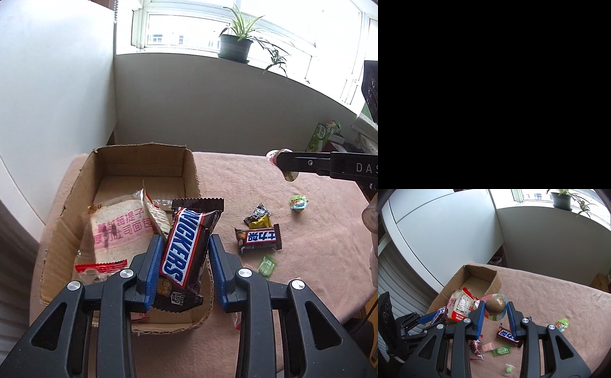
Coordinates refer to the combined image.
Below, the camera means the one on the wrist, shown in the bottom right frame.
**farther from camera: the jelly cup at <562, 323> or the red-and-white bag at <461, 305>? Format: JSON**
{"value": "red-and-white bag"}

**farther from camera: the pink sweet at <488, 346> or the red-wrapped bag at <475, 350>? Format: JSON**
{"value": "pink sweet"}

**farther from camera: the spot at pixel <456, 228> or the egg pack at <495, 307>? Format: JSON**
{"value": "spot at pixel <456, 228>"}

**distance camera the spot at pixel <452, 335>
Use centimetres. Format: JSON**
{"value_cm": 6.1}

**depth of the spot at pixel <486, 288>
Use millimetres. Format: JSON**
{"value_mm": 314}

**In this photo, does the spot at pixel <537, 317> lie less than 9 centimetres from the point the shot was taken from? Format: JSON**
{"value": false}

